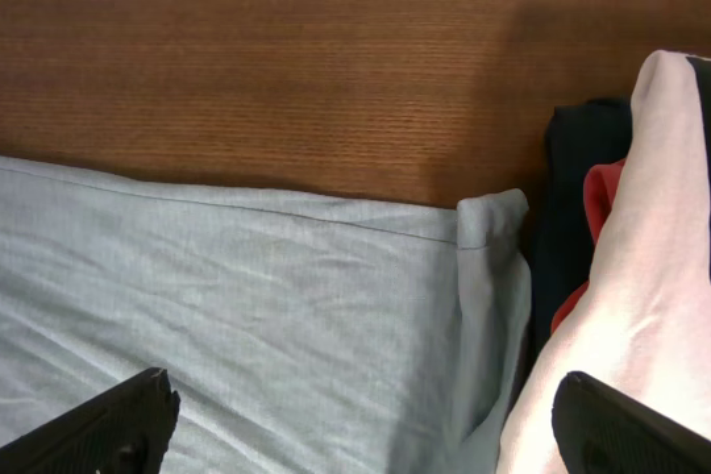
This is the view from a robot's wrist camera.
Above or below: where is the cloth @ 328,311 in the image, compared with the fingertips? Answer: In the image, the cloth @ 328,311 is above the fingertips.
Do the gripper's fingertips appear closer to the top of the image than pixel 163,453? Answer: Yes.
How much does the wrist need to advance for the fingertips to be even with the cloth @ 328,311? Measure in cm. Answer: Still 10.5 centimetres.
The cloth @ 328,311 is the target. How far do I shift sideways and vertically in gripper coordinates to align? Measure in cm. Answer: It's 1.8 centimetres left and 5.0 centimetres down.
